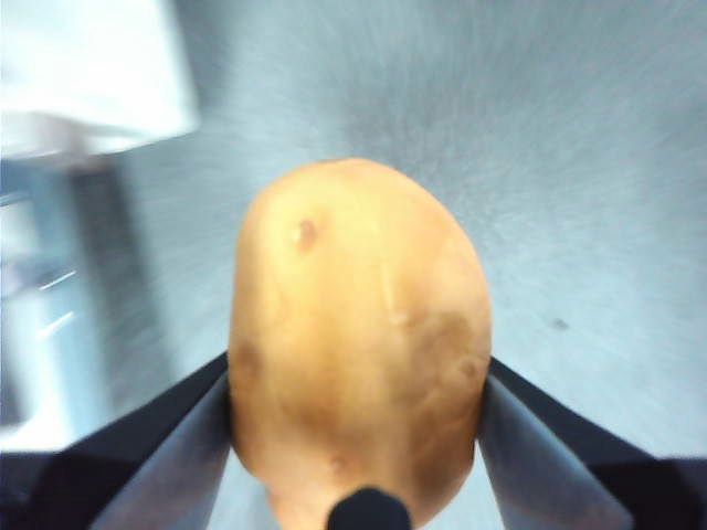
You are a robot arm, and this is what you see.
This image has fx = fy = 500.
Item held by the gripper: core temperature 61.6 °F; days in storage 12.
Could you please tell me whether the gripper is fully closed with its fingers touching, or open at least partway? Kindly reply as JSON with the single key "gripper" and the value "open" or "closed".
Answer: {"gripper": "open"}
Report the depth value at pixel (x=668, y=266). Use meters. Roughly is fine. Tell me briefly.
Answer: It's roughly 0.24 m from the lens.
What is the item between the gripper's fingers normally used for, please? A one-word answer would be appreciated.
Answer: Eating
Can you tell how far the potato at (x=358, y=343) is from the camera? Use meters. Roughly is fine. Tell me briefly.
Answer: Depth: 0.09 m.
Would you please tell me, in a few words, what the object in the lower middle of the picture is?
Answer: A yellowish-brown potato
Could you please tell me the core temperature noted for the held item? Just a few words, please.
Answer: 61.6 °F
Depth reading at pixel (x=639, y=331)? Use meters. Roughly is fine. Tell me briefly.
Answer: Depth: 0.24 m.
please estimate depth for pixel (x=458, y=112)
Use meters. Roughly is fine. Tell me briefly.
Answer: About 0.24 m from the camera.
